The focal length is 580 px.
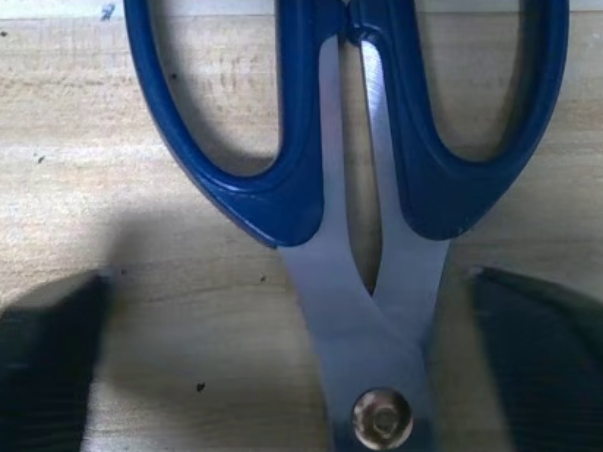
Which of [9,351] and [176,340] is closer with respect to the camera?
[9,351]

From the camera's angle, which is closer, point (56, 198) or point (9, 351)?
point (9, 351)

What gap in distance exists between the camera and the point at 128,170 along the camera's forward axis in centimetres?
10.9

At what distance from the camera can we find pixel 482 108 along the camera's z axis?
11.8cm

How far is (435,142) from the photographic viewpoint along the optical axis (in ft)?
0.350

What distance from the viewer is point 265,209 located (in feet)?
0.331

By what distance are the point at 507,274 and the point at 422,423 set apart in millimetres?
29

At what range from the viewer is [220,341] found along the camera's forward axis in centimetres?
10.5

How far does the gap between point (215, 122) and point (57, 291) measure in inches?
1.75

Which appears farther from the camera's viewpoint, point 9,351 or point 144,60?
point 144,60

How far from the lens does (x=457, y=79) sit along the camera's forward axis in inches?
4.67

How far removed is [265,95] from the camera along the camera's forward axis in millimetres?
114

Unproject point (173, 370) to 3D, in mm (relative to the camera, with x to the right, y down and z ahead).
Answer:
(-24, 27, 104)

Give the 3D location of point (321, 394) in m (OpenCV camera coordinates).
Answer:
(0.003, 0.031, 0.105)

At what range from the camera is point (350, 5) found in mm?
111

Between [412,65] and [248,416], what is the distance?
7.1 centimetres

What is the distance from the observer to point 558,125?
11.8 centimetres

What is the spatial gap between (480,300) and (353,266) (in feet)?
0.073

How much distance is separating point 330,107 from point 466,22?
1.45 inches

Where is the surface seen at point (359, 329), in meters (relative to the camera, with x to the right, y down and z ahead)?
(0.010, 0.018, 0.099)

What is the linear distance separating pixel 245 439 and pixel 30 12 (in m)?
0.094
